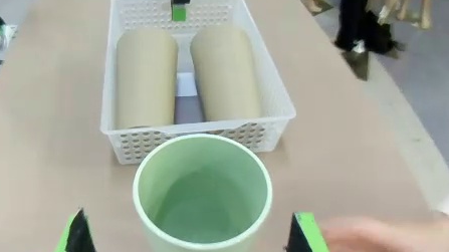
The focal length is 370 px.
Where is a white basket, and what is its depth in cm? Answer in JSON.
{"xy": [209, 8], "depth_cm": 58.2}
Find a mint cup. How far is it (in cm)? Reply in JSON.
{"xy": [202, 190], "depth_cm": 27.7}
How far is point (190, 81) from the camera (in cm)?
53.8
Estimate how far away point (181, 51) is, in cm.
59.1
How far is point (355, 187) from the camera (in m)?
0.41
